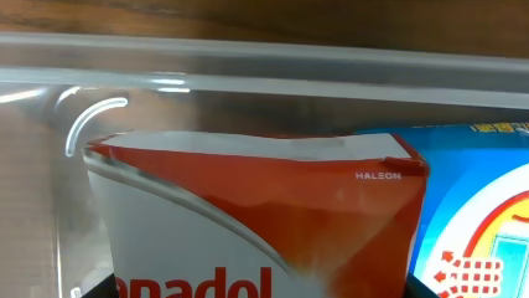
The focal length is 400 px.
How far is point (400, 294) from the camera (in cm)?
7.8
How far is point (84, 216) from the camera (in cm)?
15.5
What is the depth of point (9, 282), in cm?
16.1
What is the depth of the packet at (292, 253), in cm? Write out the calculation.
True size ≈ 5.6 cm
Opposite edges: (112, 253), (409, 253)
Apparent size = 409 − 112 = 297 px
Distance = focal length × true size / apparent size = 400 × 5.6 / 297 = 7.5 cm
